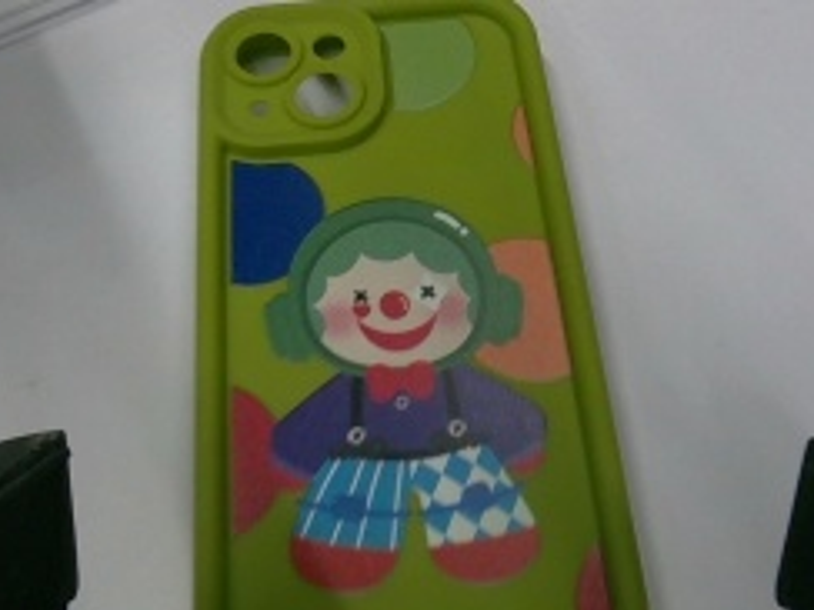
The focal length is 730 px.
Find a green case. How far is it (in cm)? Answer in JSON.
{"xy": [418, 578], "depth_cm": 12.2}
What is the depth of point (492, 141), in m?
0.151
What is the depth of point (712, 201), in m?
0.157
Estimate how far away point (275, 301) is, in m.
0.141
